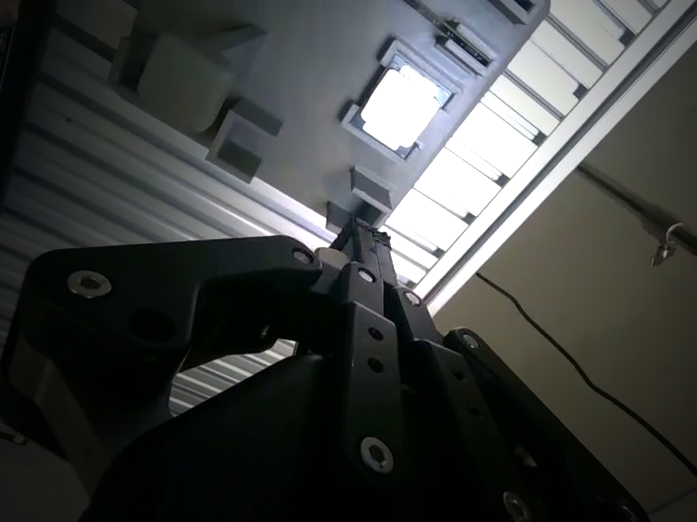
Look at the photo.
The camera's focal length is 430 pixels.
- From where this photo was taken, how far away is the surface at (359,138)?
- Approx. 313 millimetres
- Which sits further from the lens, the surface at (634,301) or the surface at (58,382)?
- The surface at (634,301)
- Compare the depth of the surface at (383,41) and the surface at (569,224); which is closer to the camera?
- The surface at (383,41)
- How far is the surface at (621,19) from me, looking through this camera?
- Approx. 281 millimetres
